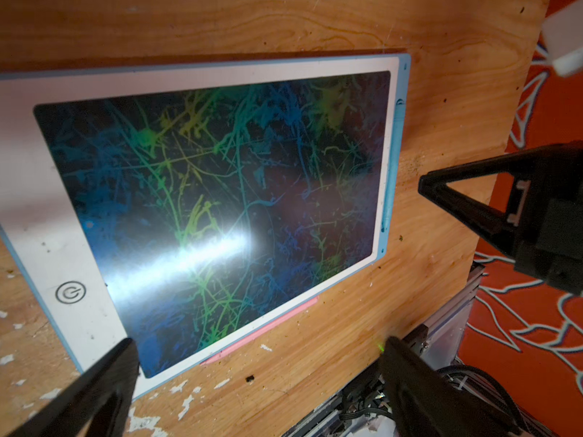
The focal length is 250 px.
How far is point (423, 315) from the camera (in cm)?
41.5
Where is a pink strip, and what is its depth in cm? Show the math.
Location: (312, 301)
Opposite edges: (203, 365), (318, 298)
Span in the image = sqrt((318 - 203)^2 + (365 - 298)^2) = 133 px
Actual span: about 11.9 cm
Distance = focal length * actual span / span in the image = 250 * 11.9 / 133 = 22.4 cm
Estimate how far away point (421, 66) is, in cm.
22.0
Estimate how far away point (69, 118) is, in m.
0.109
